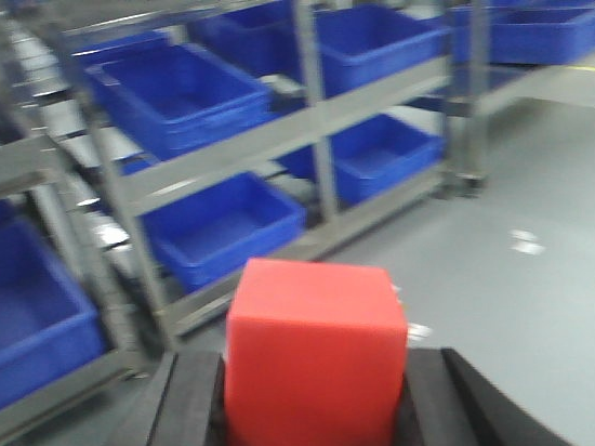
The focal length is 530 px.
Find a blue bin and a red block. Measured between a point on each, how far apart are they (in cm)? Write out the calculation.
Blue bin: pixel (203, 235), depth ~ 178.9 cm
Red block: pixel (316, 330), depth ~ 9.9 cm
Gap in the image plane ~ 34.1 cm
Depth gap = 178.9 - 9.9 = 169.0 cm
Straight-line distance = sqrt(gap in the image plane**2 + depth gap**2) = sqrt(34.1**2 + 169.0**2) = 172.4 cm
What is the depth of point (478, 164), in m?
2.166
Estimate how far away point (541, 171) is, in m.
2.240
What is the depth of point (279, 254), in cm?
174.4
